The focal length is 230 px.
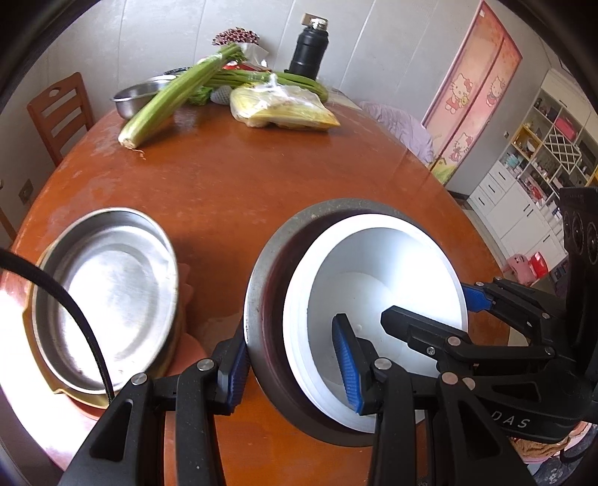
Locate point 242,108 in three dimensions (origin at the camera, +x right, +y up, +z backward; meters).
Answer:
(-0.099, 0.278, -0.344)

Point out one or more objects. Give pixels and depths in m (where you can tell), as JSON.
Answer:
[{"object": "yellow plastic bag", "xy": [283, 108], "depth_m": 0.357}, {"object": "small steel bowl", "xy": [138, 95]}, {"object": "black flask", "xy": [310, 49]}, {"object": "white bowl", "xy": [378, 299], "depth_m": 0.143}, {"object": "dark steel bowl", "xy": [261, 283], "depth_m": 0.104}, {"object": "wooden chair", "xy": [60, 111]}]

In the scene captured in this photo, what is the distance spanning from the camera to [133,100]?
10.86 inches

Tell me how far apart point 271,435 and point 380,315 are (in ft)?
0.378

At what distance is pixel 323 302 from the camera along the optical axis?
13.2 centimetres

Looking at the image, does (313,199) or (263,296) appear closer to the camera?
(263,296)

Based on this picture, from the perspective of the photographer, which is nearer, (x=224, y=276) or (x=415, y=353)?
(x=415, y=353)

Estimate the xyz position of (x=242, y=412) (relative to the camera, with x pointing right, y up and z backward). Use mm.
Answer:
(-39, -107, -134)

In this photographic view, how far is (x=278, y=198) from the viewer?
269 mm

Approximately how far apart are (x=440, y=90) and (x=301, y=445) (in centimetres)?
193.0

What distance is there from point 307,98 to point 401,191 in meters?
0.296

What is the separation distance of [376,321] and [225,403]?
10.6 cm

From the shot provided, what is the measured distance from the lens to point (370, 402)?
63mm

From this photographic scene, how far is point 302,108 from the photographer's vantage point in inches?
14.83

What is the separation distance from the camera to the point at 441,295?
11.8 centimetres

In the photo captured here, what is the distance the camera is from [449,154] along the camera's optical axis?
1.632m

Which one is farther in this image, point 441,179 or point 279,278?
point 441,179

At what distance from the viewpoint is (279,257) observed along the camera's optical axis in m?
0.110
